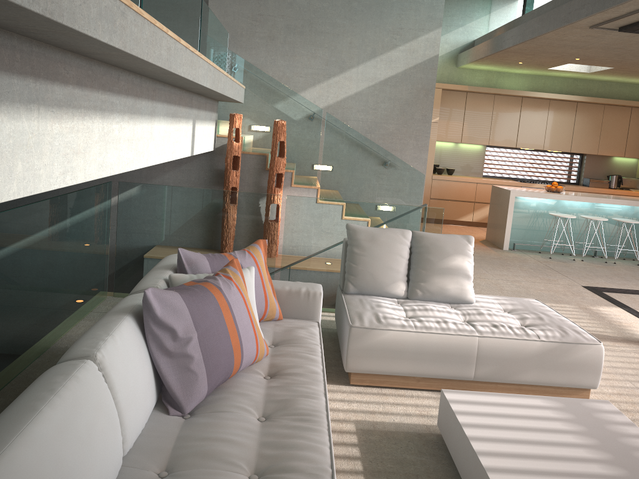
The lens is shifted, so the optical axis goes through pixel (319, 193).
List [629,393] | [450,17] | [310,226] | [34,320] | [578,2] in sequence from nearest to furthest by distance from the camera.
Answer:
1. [34,320]
2. [629,393]
3. [310,226]
4. [578,2]
5. [450,17]

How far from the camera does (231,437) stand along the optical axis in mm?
1991

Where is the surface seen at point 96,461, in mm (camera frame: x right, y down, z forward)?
(-631, 760, 1560)

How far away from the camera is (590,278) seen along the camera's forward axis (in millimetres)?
6874

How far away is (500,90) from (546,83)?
4.23ft

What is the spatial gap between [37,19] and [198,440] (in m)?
1.47

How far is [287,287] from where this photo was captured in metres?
3.34

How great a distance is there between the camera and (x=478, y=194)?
10.2 metres

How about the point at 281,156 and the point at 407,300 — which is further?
the point at 281,156

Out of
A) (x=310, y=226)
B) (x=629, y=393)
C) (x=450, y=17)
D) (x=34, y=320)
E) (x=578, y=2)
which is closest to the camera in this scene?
(x=34, y=320)

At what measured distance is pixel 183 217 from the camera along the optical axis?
4578 mm

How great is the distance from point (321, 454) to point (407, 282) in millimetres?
2248

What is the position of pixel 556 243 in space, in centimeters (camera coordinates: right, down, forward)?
(363, 77, 844)

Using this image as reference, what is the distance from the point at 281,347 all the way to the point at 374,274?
120 centimetres

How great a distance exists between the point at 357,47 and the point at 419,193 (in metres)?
2.43

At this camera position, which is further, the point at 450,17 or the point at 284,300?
the point at 450,17

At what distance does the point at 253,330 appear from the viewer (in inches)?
100

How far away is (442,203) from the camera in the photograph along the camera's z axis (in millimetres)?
10218

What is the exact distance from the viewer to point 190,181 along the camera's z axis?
657 centimetres

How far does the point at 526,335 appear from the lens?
3379 mm

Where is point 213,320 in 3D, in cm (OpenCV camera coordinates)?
(-44, 53, 231)

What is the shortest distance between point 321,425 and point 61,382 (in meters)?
1.01

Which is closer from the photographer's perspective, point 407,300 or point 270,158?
point 407,300
